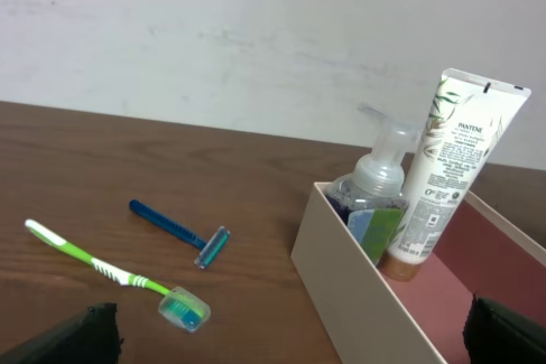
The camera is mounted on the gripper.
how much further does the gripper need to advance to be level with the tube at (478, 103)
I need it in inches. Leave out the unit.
9.0

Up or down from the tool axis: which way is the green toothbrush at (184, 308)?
down

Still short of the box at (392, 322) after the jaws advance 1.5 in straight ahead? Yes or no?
yes

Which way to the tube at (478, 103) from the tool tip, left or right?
right

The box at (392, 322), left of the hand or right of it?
right

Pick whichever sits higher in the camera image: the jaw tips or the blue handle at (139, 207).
the blue handle at (139, 207)

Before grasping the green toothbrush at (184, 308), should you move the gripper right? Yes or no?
no

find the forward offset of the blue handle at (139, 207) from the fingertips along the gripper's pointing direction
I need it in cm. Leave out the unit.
26.3

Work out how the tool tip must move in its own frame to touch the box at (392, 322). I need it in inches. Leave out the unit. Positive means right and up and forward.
(2.7, -4.0, 3.8)

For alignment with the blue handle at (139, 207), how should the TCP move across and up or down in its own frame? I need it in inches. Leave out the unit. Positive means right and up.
(-6.0, -4.4)

